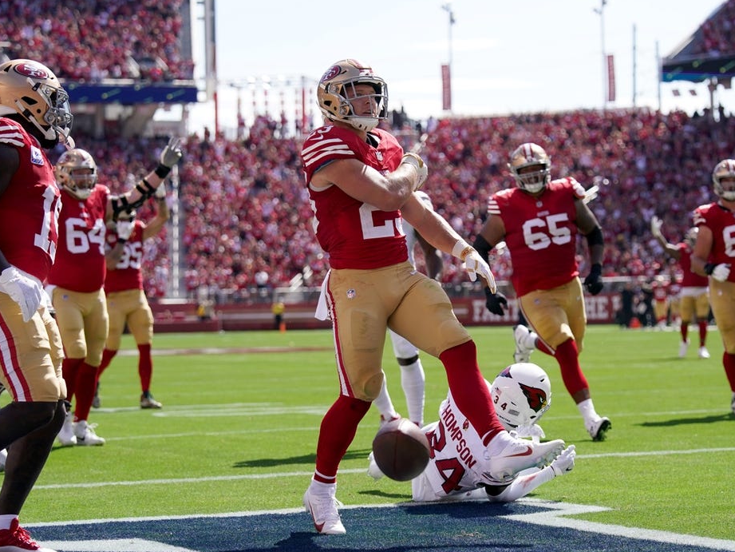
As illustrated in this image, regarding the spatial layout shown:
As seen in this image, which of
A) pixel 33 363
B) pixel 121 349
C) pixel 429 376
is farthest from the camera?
pixel 121 349

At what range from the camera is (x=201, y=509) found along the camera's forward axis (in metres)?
12.3

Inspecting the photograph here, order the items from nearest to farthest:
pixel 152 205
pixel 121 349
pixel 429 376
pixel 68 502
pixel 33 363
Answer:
pixel 33 363, pixel 68 502, pixel 429 376, pixel 121 349, pixel 152 205

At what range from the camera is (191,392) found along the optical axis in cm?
2928

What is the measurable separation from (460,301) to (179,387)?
39.5 m

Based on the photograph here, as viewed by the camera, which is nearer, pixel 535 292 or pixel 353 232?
pixel 353 232

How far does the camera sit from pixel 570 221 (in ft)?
62.9

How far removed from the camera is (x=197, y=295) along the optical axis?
230 feet

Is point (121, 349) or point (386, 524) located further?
point (121, 349)

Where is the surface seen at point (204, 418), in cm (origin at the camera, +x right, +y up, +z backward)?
(-145, -127, -2289)

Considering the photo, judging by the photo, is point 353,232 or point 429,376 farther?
point 429,376

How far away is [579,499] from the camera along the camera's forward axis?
12216 millimetres

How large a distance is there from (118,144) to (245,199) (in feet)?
15.1

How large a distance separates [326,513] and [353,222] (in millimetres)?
1328

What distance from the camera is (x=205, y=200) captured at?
76.0 m

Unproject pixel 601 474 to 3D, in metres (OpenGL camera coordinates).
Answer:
(1.28, -1.09, -13.98)

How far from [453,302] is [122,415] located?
1812 inches

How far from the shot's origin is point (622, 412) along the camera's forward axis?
22.1 metres

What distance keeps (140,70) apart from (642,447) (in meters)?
63.1

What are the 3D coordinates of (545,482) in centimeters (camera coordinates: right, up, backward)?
(93, -109, -1344)

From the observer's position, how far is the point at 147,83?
253ft

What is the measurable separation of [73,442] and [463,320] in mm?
51938

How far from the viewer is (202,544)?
10238 millimetres
